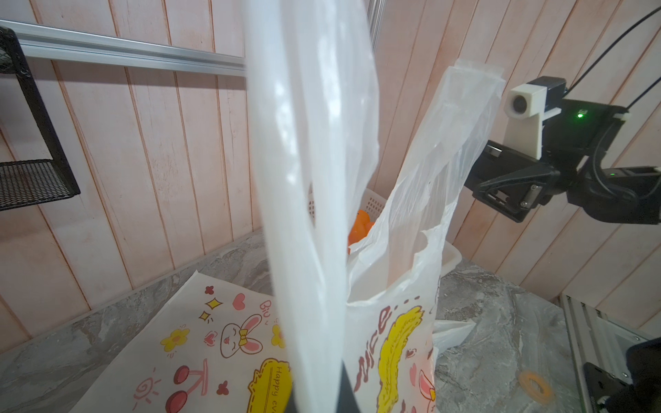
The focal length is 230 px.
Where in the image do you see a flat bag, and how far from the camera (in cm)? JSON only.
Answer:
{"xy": [200, 340], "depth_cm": 37.9}

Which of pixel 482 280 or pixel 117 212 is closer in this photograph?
pixel 117 212

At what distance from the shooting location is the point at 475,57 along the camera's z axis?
23.16 inches

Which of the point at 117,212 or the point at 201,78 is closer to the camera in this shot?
the point at 117,212

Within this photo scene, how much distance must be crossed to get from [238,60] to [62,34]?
0.228m

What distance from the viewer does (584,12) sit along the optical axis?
474mm

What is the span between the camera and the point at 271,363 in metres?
0.365

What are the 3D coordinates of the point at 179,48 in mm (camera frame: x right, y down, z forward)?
(-216, -227, 344)

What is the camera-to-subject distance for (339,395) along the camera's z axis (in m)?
0.063

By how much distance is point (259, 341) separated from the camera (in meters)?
0.391

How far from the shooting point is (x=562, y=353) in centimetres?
47.1

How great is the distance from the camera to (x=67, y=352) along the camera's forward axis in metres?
0.339

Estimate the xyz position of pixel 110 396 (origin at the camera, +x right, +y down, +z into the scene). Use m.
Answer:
(-0.281, 0.227, 0.302)

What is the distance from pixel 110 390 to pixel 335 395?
419mm

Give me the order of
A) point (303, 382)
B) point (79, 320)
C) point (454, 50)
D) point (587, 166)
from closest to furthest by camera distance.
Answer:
point (303, 382) → point (587, 166) → point (79, 320) → point (454, 50)

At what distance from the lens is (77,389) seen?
1.006 ft

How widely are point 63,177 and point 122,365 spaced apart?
0.267 meters

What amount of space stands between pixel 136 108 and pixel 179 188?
147 mm
